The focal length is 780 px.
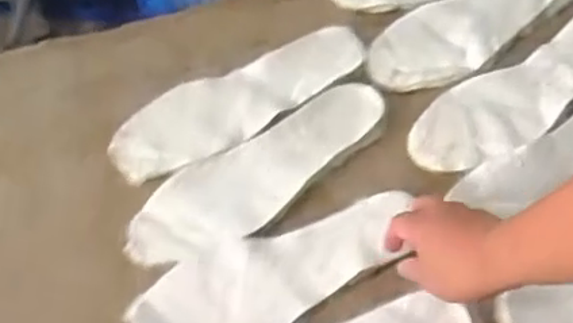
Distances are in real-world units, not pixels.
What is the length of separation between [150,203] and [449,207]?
0.885 ft

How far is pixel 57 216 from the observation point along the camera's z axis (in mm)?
728

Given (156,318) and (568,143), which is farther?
(568,143)

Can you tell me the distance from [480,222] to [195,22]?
39.8cm

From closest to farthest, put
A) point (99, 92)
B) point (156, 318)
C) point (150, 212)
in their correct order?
point (156, 318) → point (150, 212) → point (99, 92)

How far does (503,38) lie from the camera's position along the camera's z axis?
2.587ft

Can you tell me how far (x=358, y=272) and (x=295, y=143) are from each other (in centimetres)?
14.0

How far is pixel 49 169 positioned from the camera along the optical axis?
75.5 centimetres

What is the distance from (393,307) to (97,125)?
1.169ft

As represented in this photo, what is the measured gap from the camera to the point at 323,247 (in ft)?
2.203

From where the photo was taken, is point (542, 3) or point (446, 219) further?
point (542, 3)

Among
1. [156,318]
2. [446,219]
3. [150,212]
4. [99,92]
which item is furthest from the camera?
[99,92]

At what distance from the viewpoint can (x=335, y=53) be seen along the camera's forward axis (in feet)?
2.578

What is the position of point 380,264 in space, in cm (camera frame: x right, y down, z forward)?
(8.0, 8.8, 65.5)

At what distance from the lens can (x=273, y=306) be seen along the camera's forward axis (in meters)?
0.637

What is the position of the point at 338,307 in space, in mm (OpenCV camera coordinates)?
(44, 122, 638)

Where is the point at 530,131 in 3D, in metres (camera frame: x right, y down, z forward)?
(0.229, -0.027, 0.734)

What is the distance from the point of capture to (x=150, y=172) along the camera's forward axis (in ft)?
2.387

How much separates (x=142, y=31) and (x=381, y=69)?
0.250 m

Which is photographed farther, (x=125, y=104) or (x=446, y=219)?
(x=125, y=104)

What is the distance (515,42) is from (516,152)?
0.520ft

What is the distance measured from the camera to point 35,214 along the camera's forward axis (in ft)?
2.387

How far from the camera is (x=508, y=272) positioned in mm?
513
